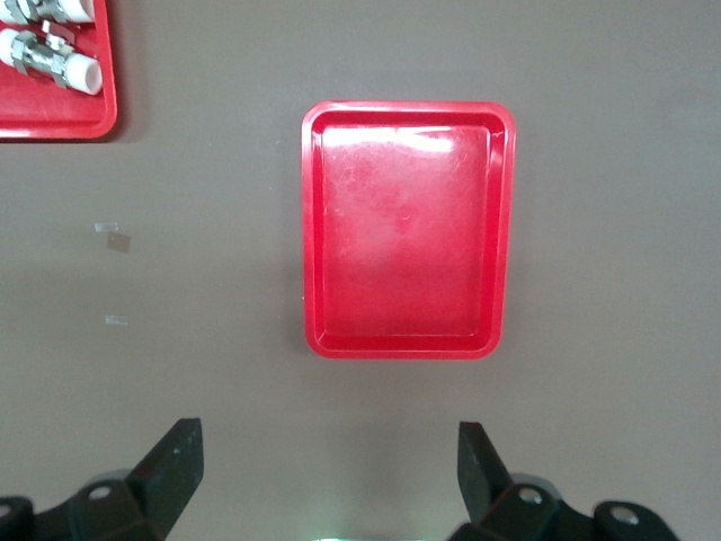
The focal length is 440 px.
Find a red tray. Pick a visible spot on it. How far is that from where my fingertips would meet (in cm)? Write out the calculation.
Where the fingertips would meet: at (334, 431), depth ~ 16.4 cm
Red tray: at (404, 231), depth ~ 58.5 cm
Ahead = object depth - fingertip depth = 58.5 - 16.4 = 42.1 cm
Right of the fingertips ~ 6.6 cm
Down from the fingertips ~ -11.4 cm
Total distance = sqrt(ahead**2 + right**2 + down**2) = sqrt(42.1**2 + 6.6**2 + (-11.4)**2) = 44.1 cm
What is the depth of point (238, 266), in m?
0.598
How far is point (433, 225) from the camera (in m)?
0.583
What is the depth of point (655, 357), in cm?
62.3
